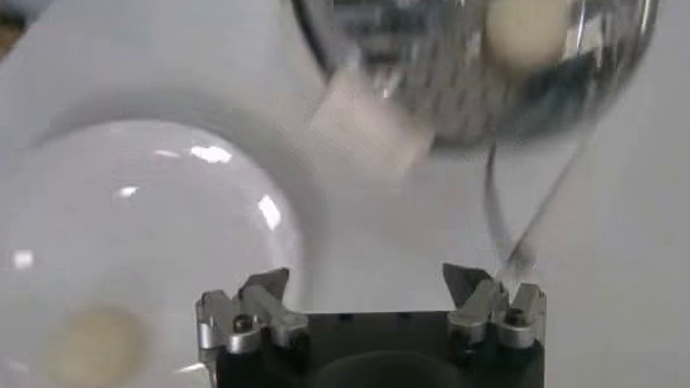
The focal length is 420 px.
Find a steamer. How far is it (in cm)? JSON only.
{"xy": [609, 61], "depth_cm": 33.9}
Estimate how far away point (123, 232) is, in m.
0.428
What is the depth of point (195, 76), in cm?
44.4
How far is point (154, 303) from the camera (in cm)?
44.2
